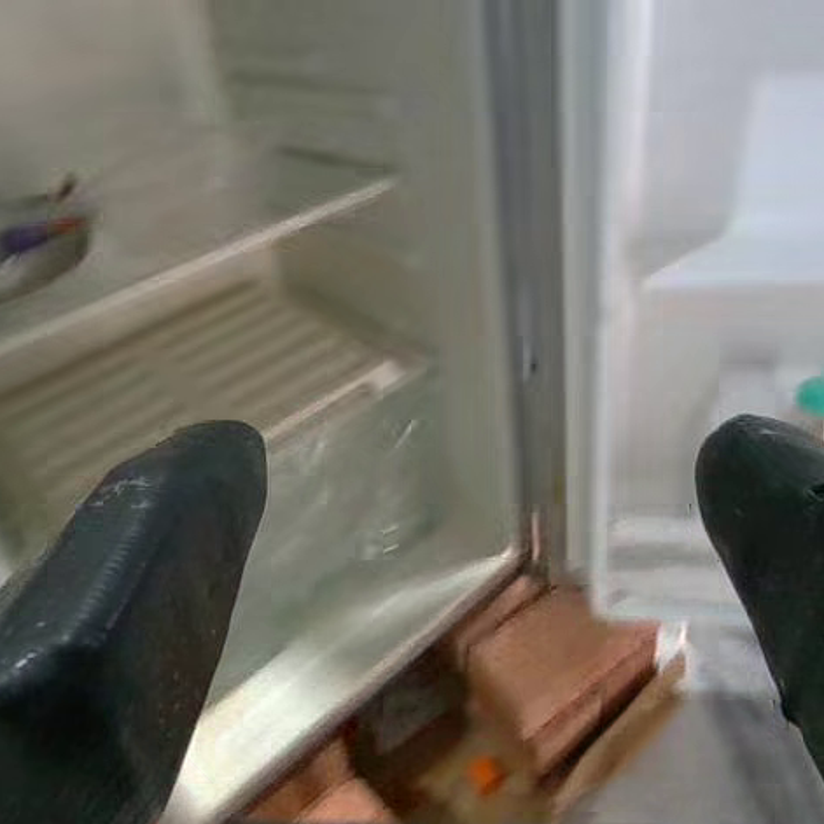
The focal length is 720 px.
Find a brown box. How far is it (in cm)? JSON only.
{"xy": [557, 669], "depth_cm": 71.5}
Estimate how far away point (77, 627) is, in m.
0.06
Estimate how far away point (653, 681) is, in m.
0.80
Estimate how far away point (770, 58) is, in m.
0.39
